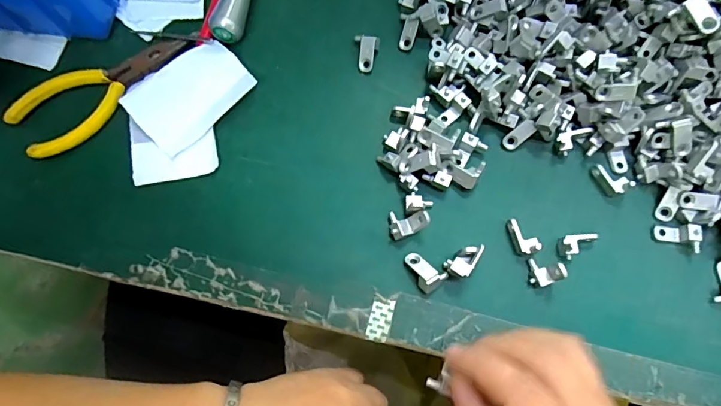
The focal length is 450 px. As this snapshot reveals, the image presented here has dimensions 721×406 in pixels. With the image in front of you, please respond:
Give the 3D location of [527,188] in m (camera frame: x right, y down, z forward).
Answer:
(0.104, -0.009, 0.280)

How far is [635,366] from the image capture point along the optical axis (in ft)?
0.84

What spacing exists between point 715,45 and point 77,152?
397mm

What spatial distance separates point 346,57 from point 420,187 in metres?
0.10

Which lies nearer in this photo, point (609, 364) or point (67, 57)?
point (609, 364)

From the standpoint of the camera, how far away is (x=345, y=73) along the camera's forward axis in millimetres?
302

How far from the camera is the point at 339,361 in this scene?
1.242 ft

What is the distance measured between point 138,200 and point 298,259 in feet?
0.35

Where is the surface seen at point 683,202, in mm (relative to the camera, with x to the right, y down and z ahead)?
(194, -1, 269)

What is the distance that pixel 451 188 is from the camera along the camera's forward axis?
0.28 metres

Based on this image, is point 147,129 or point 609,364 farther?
point 147,129

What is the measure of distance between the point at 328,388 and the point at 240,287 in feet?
0.26

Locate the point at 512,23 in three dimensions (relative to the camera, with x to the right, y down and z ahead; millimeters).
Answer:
(96, -114, 285)

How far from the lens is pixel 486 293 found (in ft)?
0.87

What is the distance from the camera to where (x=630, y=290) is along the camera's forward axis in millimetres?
266

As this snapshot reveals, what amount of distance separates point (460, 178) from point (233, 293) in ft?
0.50

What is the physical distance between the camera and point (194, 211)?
27.8 cm

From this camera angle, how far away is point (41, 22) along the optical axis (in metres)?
0.30

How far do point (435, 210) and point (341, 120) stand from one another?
84mm

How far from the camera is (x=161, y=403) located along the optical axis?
232mm

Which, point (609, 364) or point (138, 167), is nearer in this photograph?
point (609, 364)
